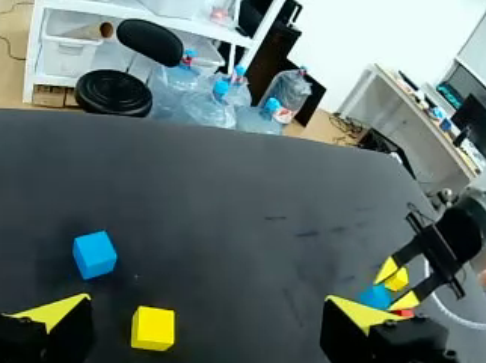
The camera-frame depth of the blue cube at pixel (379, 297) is 31.2 cm.
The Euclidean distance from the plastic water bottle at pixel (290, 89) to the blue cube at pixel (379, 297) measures 197.7 cm.
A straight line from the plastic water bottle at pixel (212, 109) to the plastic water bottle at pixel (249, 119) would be 21.5 cm long.
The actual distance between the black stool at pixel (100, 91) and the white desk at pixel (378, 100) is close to 299.5 cm.
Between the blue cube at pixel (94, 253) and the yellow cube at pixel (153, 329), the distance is 8.2 cm.
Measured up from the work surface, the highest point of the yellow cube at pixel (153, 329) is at 3.0 cm.
